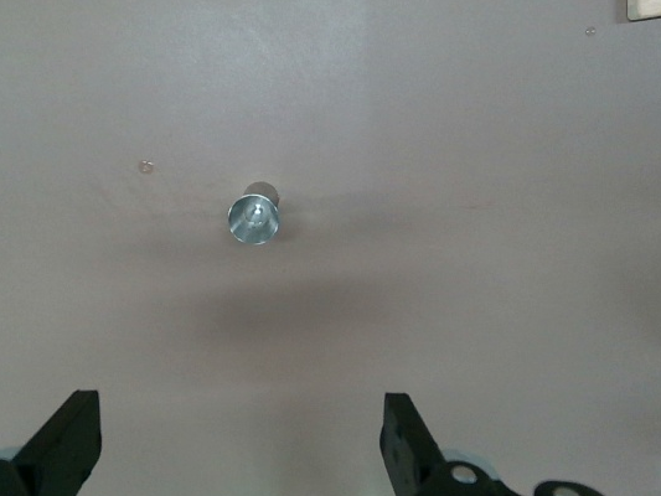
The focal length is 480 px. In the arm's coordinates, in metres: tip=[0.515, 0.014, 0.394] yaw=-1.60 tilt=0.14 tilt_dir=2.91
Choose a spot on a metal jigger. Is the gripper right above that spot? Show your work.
Metal jigger: at (256, 217)
Where the gripper would land: (272, 215)
Gap right in the image: about -0.015 m
Gap up in the image: about -0.001 m
Image right, in the arm's axes = (cos(yaw), sin(yaw)) = (cos(-1.60), sin(-1.60)) = (-0.029, -1.000)
Image up, in the arm's axes = (-sin(yaw), cos(yaw)) = (1.000, -0.029)
Move = gap right * image right + gap up * image up = -0.015 * (-0.029, -1.000) + (-0.001) * (1.000, -0.029) = (-0.001, 0.015) m
Goal = tip + move = (0.515, 0.014) + (-0.001, 0.015) = (0.514, 0.029) m
Length of the move = sqrt((-0.001)^2 + 0.015^2) = 0.015 m
Lined up (within 0.02 m)? 0.015 < 0.02, so yes
